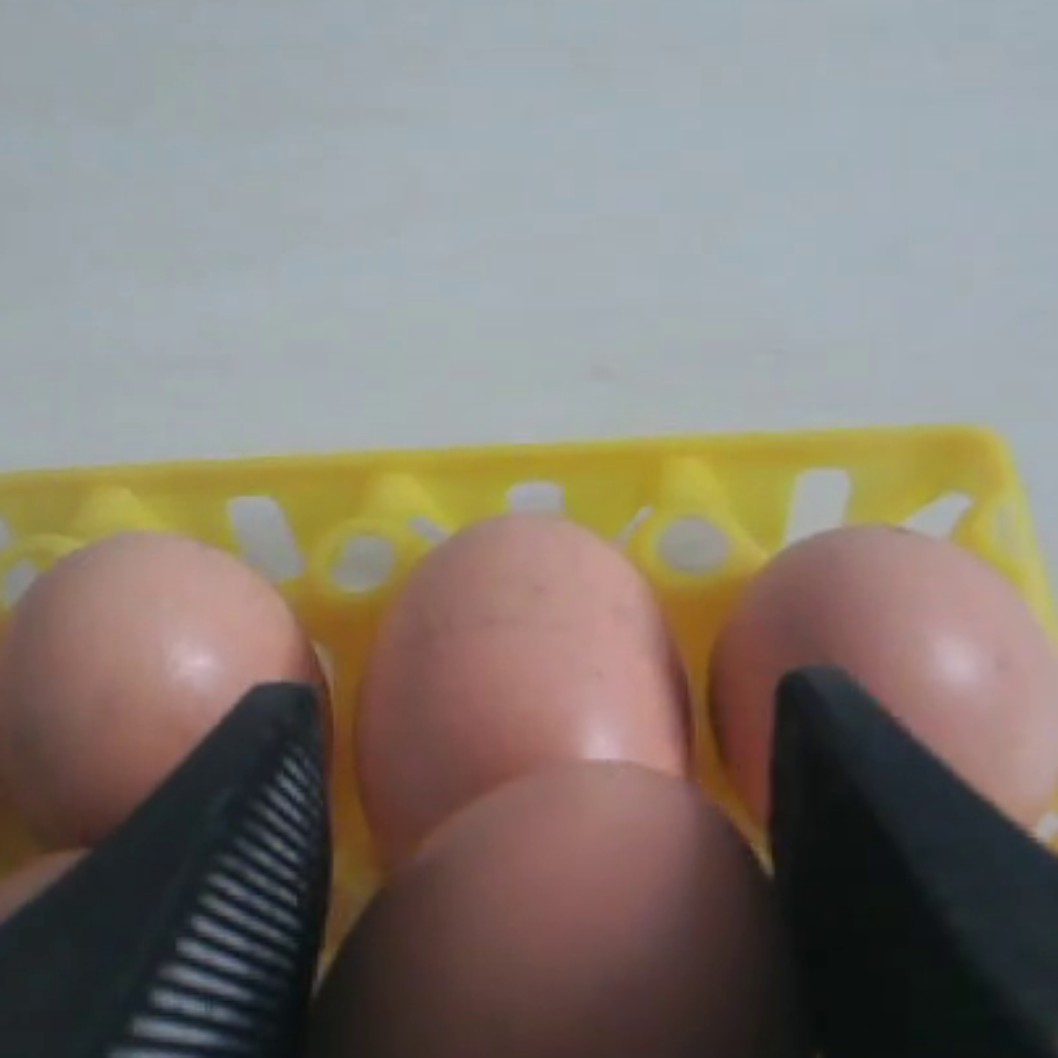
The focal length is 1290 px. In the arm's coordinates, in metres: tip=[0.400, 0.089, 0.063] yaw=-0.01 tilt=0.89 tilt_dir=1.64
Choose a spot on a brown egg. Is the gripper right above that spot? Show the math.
Brown egg: at (573, 941)
Spot straight below the gripper: (544, 776)
Offset right in the image ≈ 0.003 m
Offset up in the image ≈ -0.018 m
Image right, in the arm's axes = (cos(yaw), sin(yaw)) = (cos(-0.01), sin(-0.01)) = (1.000, -0.010)
Image up, in the arm's axes = (-sin(yaw), cos(yaw)) = (0.010, 1.000)
Move = offset right × image right + offset up × image up = 0.003 × (1.000, -0.010) + (-0.018) × (0.010, 1.000) = (0.003, -0.018) m
Target = tip + move = (0.400, 0.089) + (0.003, -0.018) = (0.403, 0.071) m
Length of the move = √(0.003² + (-0.018)²) = 0.018 m
Lined up (within 0.02 m)? 0.018 < 0.02, so yes
